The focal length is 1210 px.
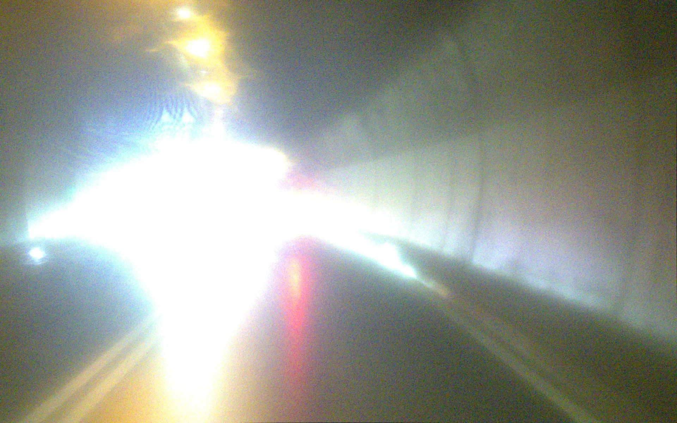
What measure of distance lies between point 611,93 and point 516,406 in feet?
20.8

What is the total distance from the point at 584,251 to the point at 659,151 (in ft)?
11.0

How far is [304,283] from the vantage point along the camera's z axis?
99.3 feet

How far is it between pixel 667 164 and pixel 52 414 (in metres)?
6.77

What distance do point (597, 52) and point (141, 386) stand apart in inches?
301

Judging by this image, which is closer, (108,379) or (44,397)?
(44,397)

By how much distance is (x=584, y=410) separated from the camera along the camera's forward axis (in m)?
8.49

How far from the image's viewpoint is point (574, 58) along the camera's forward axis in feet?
51.1

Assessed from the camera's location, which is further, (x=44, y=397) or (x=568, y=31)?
(x=568, y=31)

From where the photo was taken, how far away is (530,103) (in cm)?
1920

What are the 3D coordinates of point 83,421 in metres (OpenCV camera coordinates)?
(-1.68, 1.41, 8.03)

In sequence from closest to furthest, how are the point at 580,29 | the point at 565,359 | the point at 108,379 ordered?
1. the point at 108,379
2. the point at 565,359
3. the point at 580,29

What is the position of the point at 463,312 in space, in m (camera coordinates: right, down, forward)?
(1.59, 1.31, 15.10)

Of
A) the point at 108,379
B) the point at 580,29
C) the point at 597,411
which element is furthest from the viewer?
the point at 580,29

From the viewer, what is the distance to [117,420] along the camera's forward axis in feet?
27.2

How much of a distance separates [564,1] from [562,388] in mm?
6989

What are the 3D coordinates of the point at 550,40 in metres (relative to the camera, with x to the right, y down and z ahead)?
(2.92, -2.26, 16.50)

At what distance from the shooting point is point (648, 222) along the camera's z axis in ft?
41.4

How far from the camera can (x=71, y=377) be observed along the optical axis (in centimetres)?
937

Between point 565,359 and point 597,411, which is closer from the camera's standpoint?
point 597,411

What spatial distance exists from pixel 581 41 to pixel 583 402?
726cm

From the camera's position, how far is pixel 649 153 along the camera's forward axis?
12.8 m

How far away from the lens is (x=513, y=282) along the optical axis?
722 inches
